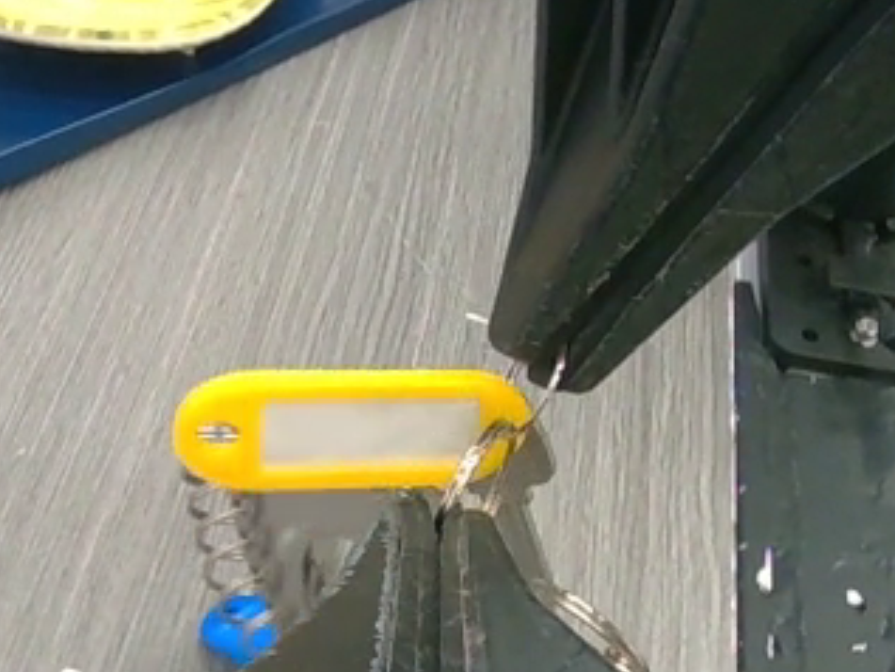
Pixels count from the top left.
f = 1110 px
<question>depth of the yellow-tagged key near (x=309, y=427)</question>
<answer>14.8 cm, roughly.</answer>
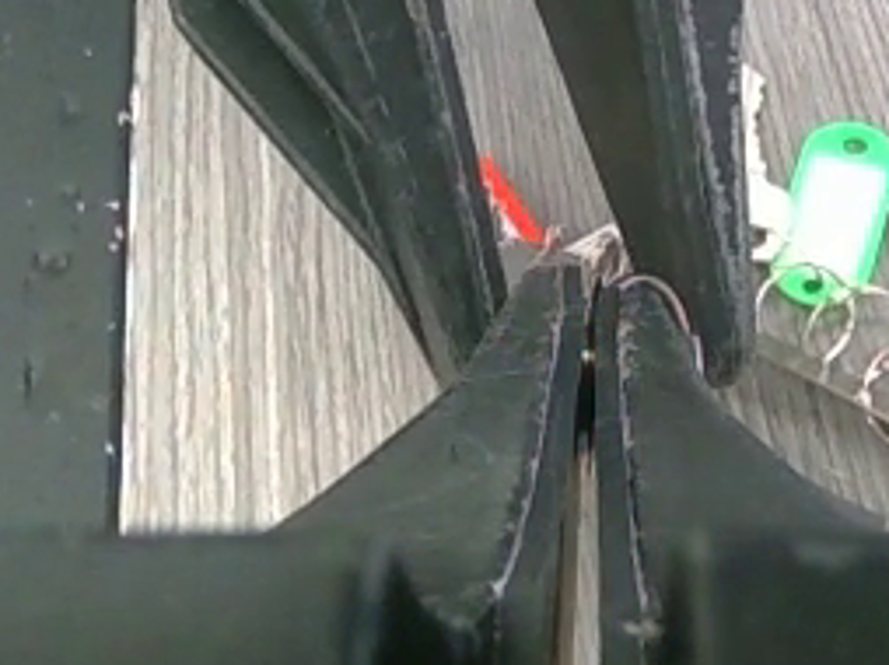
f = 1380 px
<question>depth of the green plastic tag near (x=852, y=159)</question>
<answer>30.3 cm, roughly.</answer>
